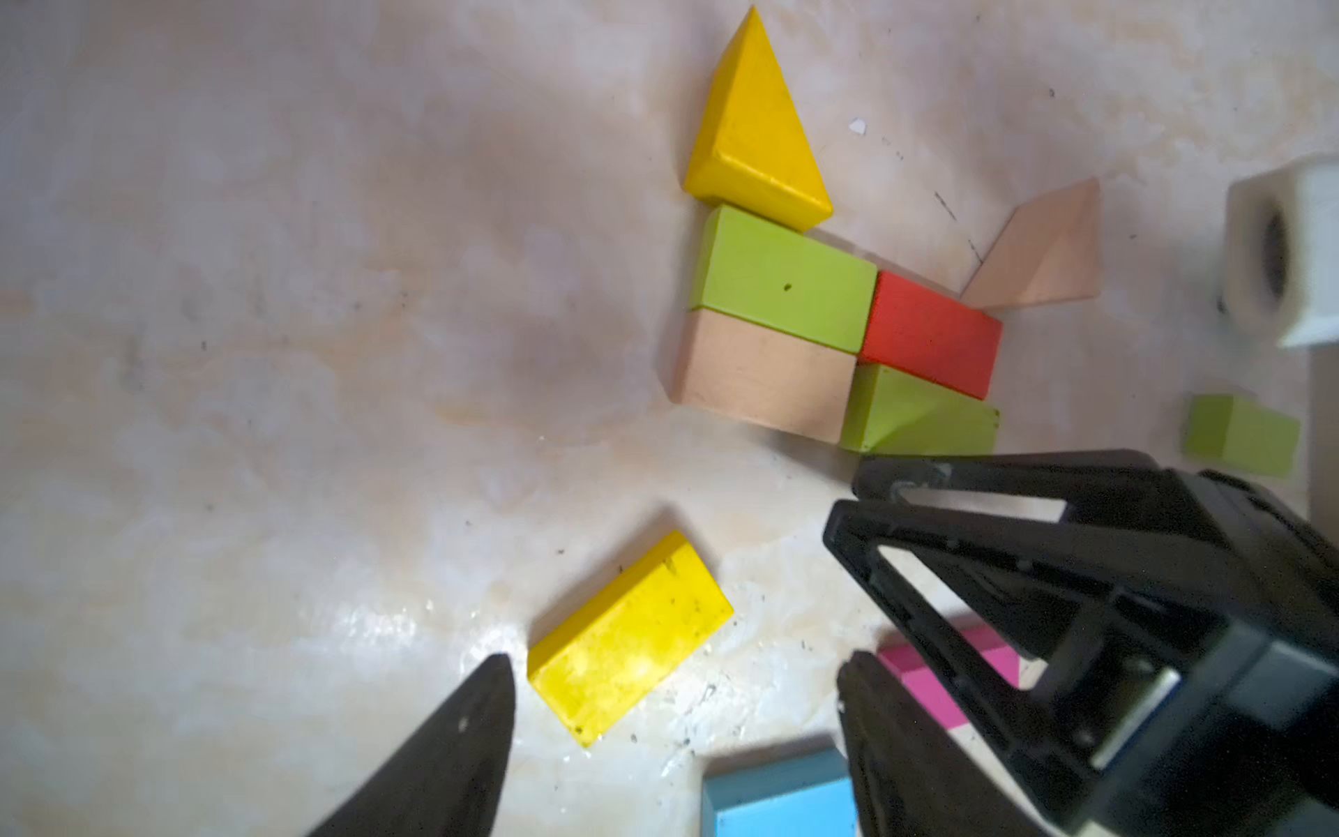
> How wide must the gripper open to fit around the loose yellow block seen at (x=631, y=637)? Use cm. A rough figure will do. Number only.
3
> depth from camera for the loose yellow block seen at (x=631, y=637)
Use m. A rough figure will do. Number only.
0.15
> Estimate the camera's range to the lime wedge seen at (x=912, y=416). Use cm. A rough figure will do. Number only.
17
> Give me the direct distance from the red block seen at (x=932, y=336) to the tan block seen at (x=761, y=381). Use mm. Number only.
69
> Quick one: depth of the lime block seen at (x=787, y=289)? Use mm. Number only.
153
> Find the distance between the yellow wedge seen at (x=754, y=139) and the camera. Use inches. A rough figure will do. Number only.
5
